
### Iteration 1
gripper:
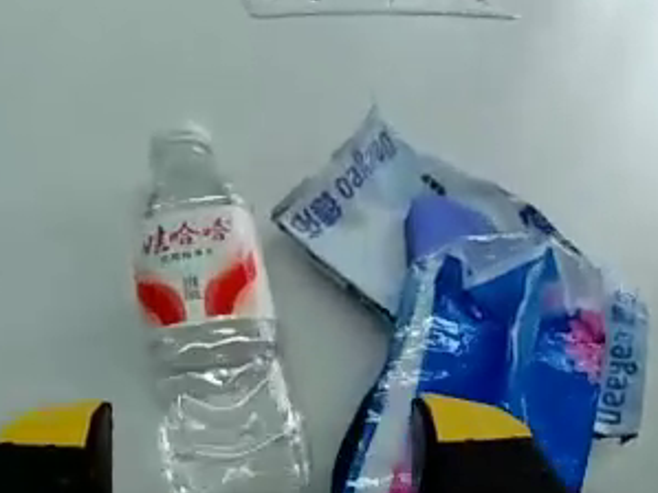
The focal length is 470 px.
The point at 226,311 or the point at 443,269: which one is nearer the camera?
the point at 226,311
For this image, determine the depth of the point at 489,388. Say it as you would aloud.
seventeen centimetres
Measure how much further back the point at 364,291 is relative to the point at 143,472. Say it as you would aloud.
five centimetres

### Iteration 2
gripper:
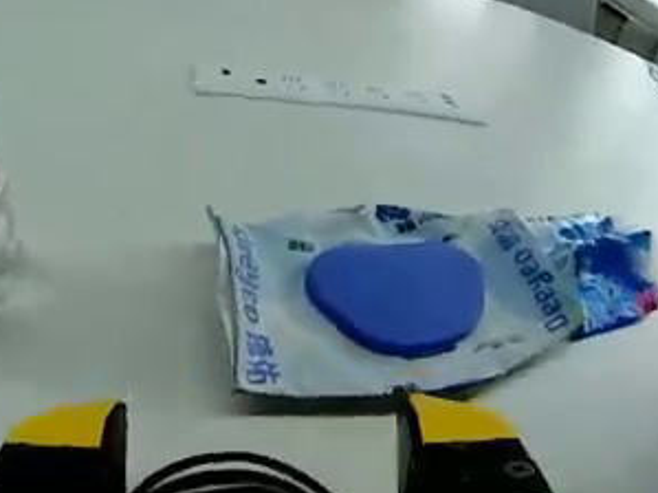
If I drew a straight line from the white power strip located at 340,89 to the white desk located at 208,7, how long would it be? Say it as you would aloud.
twenty-two centimetres
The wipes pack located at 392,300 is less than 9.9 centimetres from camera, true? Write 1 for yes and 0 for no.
0
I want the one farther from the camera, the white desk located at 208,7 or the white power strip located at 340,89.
the white desk

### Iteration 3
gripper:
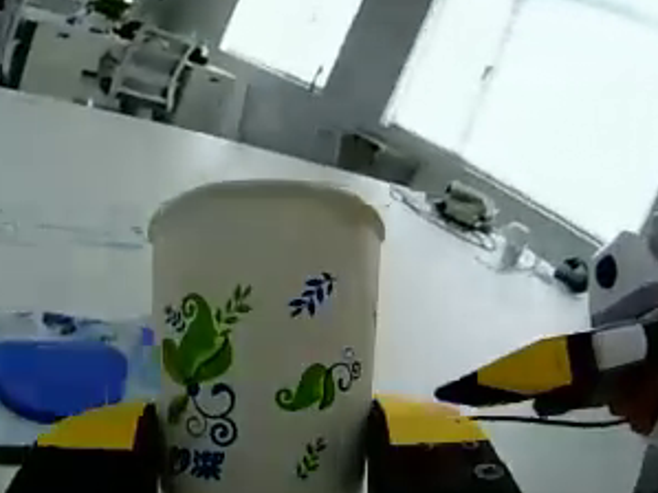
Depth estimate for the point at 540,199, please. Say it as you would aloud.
two hundred twenty-seven centimetres
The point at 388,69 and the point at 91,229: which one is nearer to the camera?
the point at 91,229
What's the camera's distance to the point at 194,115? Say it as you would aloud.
three hundred thirty centimetres

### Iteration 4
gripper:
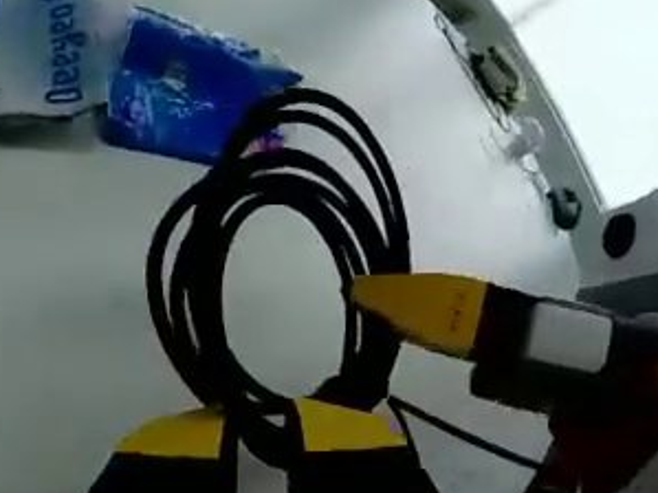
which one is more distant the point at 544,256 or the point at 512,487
the point at 544,256
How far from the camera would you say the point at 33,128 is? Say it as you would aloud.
seventeen centimetres
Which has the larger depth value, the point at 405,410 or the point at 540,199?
the point at 540,199
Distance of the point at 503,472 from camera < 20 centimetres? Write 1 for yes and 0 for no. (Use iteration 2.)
1
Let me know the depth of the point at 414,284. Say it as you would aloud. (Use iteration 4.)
sixteen centimetres
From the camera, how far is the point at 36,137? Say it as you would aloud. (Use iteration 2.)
twenty-seven centimetres
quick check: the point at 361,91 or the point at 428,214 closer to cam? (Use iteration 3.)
the point at 428,214
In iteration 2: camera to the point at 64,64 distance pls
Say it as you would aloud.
thirty-four centimetres
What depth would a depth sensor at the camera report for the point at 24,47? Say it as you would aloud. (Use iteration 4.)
sixteen centimetres
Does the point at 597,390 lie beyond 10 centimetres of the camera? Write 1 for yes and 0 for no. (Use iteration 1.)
1
